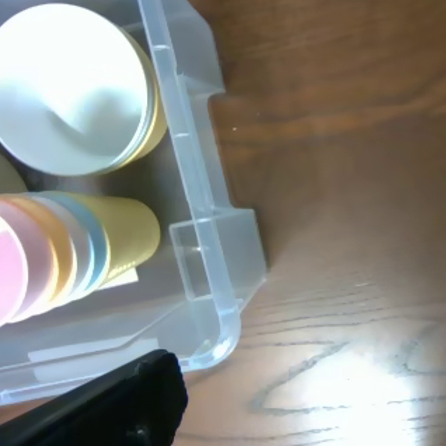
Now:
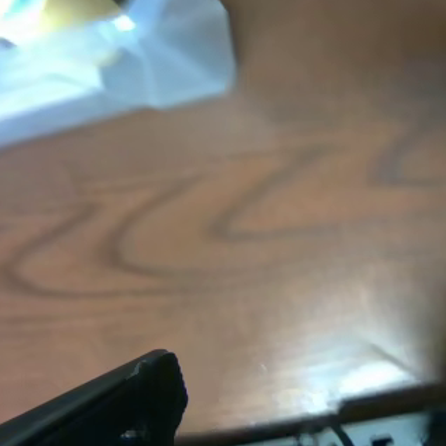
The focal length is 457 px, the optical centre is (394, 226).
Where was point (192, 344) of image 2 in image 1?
out of view
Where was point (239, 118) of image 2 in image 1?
[270, 310]
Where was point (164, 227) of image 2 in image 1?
[206, 400]
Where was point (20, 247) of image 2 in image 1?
hidden
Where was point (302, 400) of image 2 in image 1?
out of view
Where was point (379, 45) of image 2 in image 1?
[397, 253]
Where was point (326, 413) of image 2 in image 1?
out of view
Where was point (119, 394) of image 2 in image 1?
on the gripper
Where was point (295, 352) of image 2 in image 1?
out of view
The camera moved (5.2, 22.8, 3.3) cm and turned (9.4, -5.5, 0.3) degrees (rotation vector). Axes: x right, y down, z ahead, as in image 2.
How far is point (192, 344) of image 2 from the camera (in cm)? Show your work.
In image 1: out of view, so can't triangulate
Depth by eye ≈ 36.1 cm
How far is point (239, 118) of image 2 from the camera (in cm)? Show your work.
In image 1: (270, 310)
Lens distortion: small
With the camera's turn undone = (270, 310) rotated by (-9.4, 5.5, -0.3) degrees = (312, 389)
Shift in y = 389 - 118 = 271 px
Pixels from centre = 389 - 226 = 163 px
Depth = (focal length * move down - pixels from centre * move ahead) / shift = (457 * 22.8 - 163 * 3.3) / 271 = (10419.6 - 537.9) / 271 = 9881.7 / 271 = 36.5 cm
